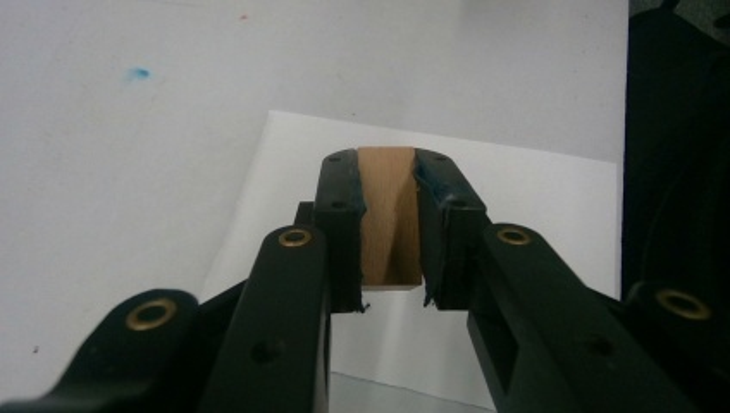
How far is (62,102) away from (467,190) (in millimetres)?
207

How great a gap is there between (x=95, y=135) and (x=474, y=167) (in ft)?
0.580

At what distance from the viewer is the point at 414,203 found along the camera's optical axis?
0.103 metres

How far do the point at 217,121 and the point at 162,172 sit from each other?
34mm

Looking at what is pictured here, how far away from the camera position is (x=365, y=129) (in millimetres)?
164

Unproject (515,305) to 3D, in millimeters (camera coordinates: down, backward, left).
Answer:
(17, -62, -25)

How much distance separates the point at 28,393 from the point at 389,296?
0.144m

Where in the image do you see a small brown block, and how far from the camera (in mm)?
(389, 214), 102 mm

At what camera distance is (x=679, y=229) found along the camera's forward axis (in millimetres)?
139

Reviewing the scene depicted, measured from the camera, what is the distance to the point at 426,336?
136 mm

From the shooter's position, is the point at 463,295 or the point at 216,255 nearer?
the point at 463,295

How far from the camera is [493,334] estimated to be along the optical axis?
7.7cm

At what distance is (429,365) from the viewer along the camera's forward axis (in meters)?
0.133

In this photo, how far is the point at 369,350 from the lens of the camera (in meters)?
0.136

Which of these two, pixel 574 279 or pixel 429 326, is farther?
pixel 429 326

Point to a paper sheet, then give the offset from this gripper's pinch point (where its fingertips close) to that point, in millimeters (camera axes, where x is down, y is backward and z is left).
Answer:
(532, 207), offset (5, -39, -61)

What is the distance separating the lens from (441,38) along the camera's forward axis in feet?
0.575

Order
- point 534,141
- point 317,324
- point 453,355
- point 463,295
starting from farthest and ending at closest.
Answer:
point 534,141
point 453,355
point 463,295
point 317,324

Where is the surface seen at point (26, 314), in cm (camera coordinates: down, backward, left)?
(4.4, -15.3, 14.0)
